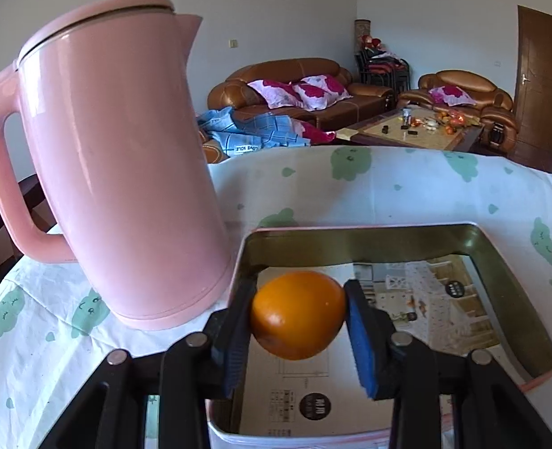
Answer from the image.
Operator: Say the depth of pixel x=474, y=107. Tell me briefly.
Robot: Pixel x=474, y=107 is at a depth of 244.2 centimetres.
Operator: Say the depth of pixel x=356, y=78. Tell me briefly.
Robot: Pixel x=356, y=78 is at a depth of 364.8 centimetres.
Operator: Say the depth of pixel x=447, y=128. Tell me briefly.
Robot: Pixel x=447, y=128 is at a depth of 151.2 centimetres.
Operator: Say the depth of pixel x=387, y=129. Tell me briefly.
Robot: Pixel x=387, y=129 is at a depth of 152.4 centimetres.
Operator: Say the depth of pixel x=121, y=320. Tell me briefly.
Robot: Pixel x=121, y=320 is at a depth of 20.0 centimetres.
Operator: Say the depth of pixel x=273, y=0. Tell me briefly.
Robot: Pixel x=273, y=0 is at a depth of 235.8 centimetres.
